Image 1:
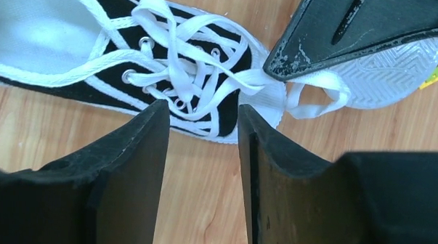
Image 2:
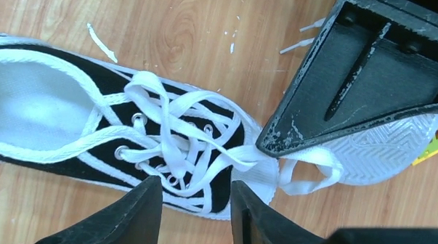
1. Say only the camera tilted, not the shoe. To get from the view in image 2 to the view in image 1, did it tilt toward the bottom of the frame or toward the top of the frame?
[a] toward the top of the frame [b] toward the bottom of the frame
[b]
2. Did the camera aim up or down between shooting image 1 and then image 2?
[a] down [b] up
[b]
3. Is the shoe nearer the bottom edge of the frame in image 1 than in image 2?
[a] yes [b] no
[b]
